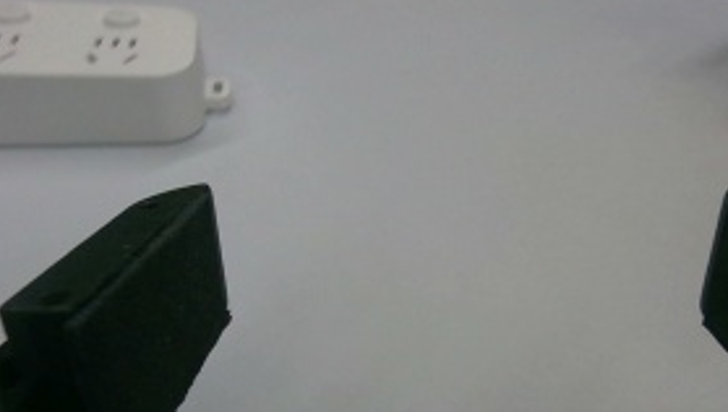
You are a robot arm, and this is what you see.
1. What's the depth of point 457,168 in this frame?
~254 mm.
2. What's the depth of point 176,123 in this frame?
~246 mm.
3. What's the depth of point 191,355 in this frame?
~86 mm.
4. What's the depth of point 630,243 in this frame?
~221 mm.
